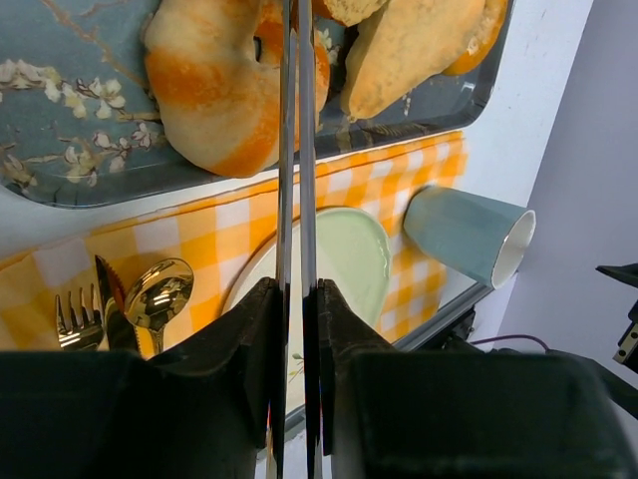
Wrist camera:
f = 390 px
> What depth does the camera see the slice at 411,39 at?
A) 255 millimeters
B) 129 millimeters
A
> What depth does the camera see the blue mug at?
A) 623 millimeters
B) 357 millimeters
B
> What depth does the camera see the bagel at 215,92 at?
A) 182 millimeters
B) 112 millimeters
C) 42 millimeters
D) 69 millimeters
A
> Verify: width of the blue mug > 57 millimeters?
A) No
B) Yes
B
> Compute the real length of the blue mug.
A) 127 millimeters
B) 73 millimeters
A
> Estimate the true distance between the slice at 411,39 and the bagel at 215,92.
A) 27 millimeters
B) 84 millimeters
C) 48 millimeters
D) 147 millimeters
D
